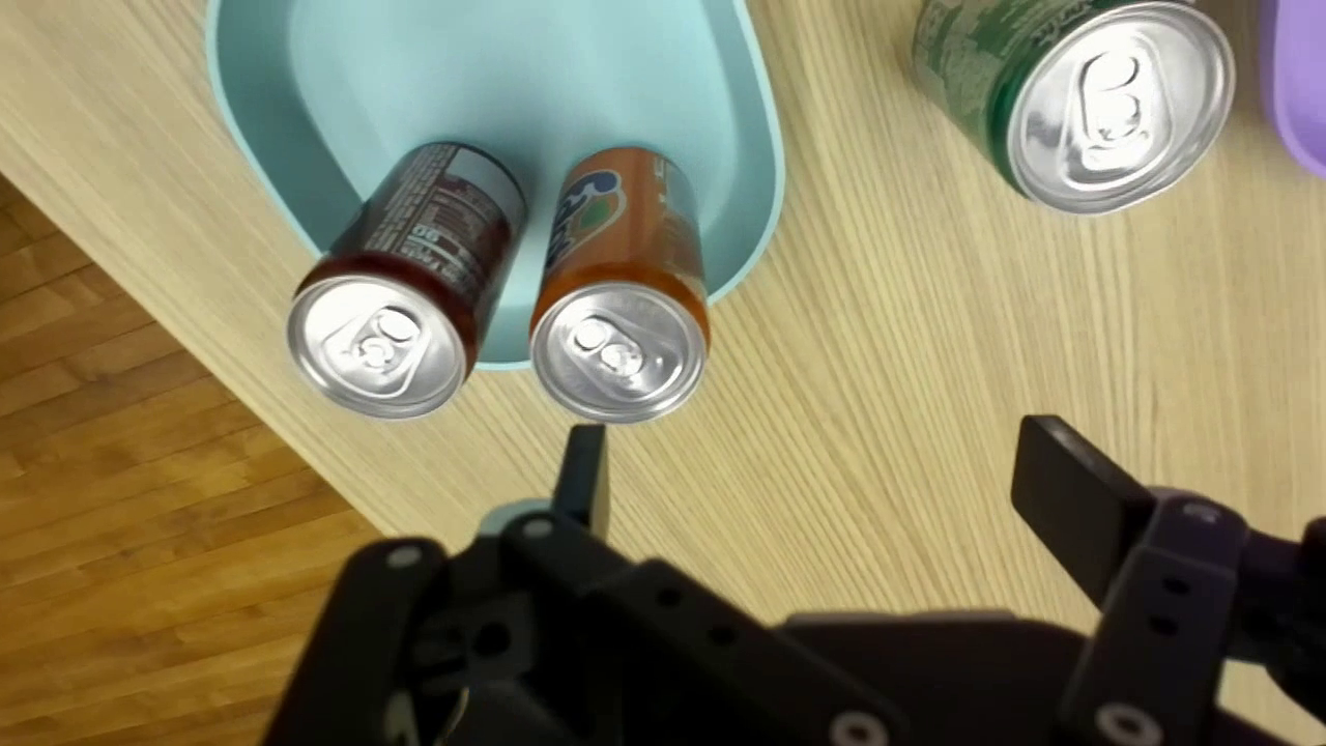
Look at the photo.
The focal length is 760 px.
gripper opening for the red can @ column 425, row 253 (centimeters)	5
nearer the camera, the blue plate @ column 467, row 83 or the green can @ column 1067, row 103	green can
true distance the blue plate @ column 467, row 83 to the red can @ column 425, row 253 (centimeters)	9
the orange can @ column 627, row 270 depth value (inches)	9
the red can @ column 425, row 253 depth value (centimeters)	23
